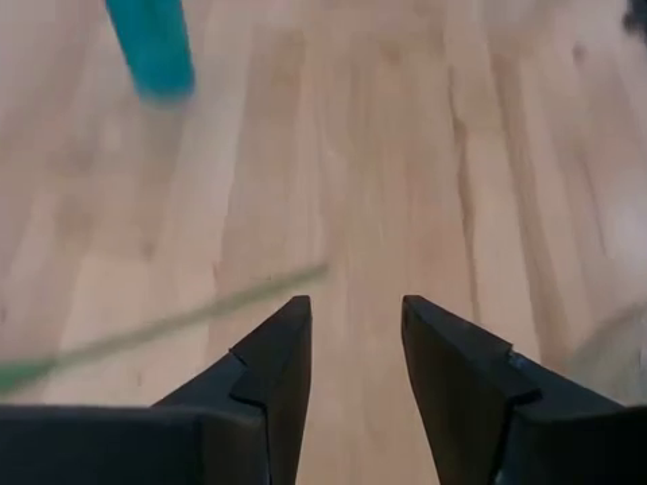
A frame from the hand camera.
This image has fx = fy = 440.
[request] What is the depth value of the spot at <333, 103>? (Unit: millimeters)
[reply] ~391 mm
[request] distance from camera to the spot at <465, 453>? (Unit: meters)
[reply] ~0.074 m
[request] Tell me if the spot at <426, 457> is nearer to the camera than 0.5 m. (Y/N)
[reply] Y
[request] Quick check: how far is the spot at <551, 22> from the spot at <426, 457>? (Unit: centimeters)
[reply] ~47.0 cm
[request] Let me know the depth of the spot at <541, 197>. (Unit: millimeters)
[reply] ~374 mm
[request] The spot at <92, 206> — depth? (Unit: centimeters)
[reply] ~32.0 cm
